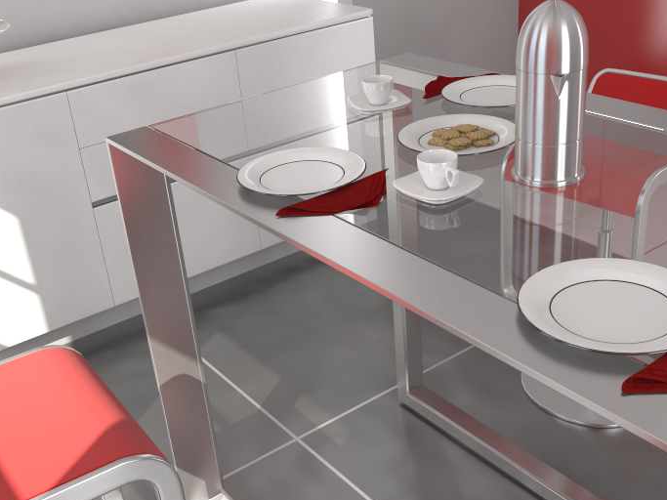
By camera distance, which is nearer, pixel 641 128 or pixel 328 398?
pixel 641 128

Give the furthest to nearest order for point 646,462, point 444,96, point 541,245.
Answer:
1. point 646,462
2. point 444,96
3. point 541,245

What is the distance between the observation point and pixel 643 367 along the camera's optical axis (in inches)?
35.2

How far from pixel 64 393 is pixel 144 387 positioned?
1.32 m

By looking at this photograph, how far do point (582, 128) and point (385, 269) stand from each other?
41cm

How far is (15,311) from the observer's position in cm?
276

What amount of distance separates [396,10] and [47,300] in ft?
6.74

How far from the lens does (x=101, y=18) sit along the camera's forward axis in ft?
10.9

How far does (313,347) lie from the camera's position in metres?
2.82

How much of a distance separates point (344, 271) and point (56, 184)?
1.81 meters

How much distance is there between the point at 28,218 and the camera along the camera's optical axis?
8.83 ft

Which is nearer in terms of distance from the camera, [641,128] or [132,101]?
[641,128]

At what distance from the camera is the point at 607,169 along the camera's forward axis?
137cm

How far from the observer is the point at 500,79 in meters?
1.82

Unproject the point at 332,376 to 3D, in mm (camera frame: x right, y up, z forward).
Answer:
(-3, -390, 2661)

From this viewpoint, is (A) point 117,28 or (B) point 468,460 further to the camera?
(A) point 117,28

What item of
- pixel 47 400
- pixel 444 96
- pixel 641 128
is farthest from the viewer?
pixel 444 96

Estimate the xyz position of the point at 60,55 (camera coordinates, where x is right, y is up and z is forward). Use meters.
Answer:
(-0.94, 0.67, 2.97)

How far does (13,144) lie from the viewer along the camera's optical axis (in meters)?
2.59

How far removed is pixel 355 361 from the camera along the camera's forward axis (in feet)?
8.93

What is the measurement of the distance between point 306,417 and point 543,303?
5.14 feet

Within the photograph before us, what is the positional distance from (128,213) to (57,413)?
560 mm

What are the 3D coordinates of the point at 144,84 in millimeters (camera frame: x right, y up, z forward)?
(-607, 530, 2780)
